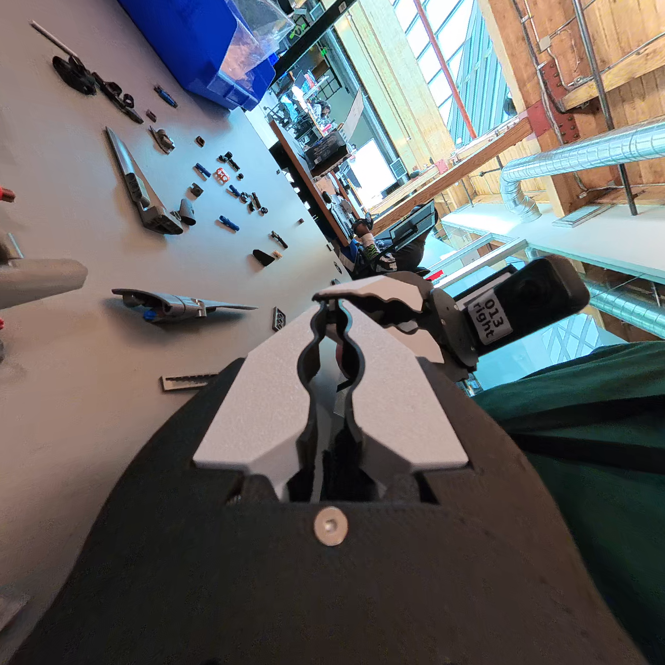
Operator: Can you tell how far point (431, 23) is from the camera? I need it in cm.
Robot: 453.7 centimeters.
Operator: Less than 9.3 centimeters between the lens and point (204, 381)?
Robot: No.
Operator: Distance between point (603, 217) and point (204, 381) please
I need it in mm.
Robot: 4488 millimeters.
